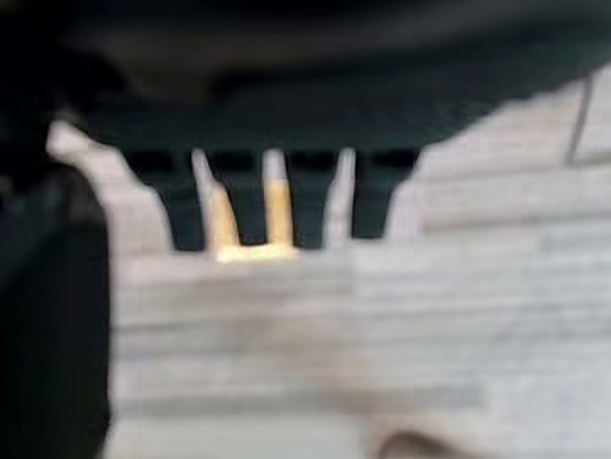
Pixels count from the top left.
From the viewpoint of this photo, the spot at pixel (451, 368) is 64 cm away.
The spot at pixel (70, 104) has a depth from the camera of 7 cm.
Measured in 3D, the distance from the spot at pixel (315, 197) to the spot at pixel (447, 68) is 7 cm.
From the look of it, the spot at pixel (407, 134) is 7 cm from the camera.
The spot at pixel (447, 68) sits 6 cm from the camera.
